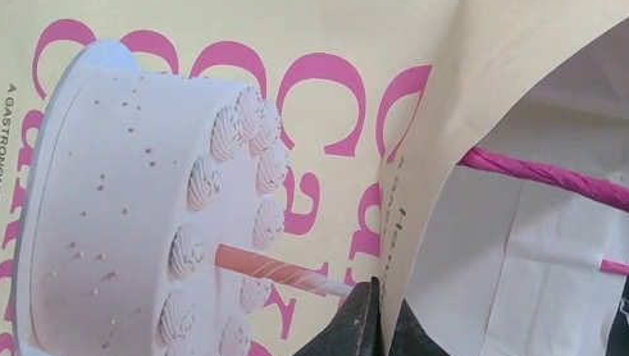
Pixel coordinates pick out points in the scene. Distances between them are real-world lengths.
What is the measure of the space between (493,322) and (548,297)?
0.027 metres

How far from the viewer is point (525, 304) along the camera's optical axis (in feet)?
0.764

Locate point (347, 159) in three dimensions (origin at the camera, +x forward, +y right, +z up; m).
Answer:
(0.165, 0.010, 0.005)

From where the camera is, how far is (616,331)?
1.001 feet

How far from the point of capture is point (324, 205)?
0.546ft

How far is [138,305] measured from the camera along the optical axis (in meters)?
0.140

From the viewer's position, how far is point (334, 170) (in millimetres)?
166

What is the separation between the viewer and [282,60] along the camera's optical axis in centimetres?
17.4

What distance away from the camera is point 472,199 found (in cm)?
23.7

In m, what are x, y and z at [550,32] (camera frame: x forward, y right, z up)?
(0.116, 0.051, 0.031)

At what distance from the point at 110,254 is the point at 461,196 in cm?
14.8

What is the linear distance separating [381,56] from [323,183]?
40 millimetres

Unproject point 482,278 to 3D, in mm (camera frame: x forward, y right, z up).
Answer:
(234, 74, -44)

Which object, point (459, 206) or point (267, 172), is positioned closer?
point (267, 172)

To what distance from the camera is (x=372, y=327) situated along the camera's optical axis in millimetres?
106

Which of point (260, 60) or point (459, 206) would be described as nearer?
point (260, 60)

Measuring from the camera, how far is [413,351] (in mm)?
91

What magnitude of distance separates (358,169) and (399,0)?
4.9 cm
